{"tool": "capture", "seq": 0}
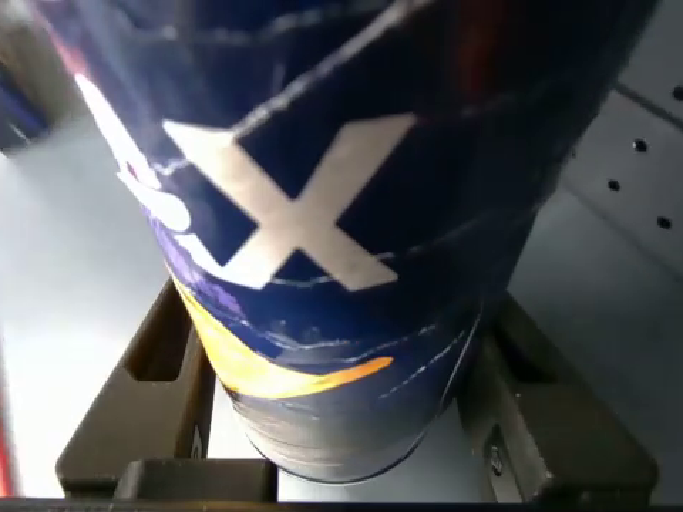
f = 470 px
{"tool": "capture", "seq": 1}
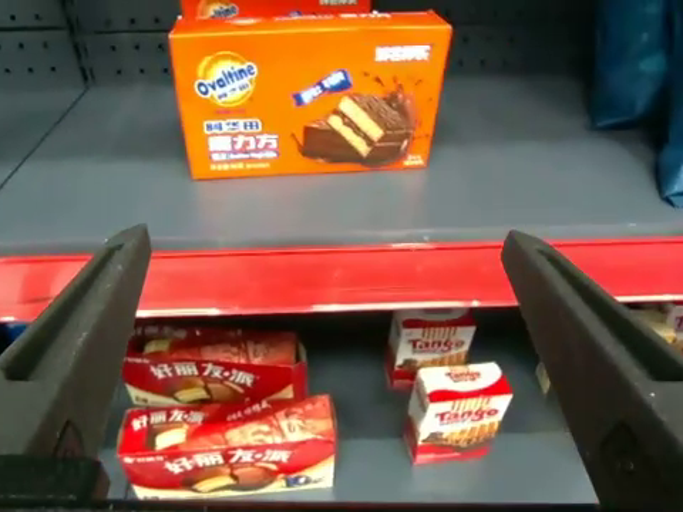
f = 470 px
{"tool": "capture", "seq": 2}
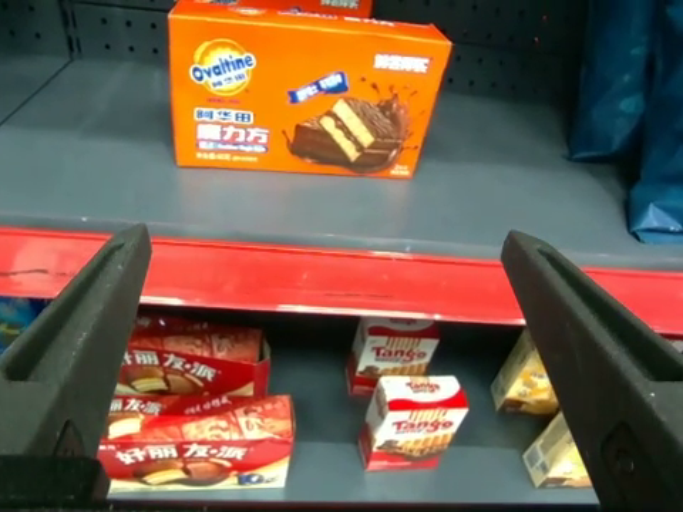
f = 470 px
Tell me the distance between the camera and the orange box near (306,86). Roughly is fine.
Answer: 30 centimeters
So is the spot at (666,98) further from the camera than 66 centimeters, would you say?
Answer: no
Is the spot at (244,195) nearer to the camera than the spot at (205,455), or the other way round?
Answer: the spot at (244,195)
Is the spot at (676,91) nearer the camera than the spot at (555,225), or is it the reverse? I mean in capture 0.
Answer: the spot at (676,91)
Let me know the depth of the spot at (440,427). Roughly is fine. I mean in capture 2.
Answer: 55 centimeters
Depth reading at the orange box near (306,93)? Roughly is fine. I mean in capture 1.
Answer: 30 centimeters
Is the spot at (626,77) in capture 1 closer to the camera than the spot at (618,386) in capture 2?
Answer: no
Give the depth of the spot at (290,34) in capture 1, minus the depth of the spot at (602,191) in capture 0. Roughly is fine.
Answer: 5 centimeters
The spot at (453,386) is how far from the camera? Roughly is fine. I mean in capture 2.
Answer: 55 centimeters
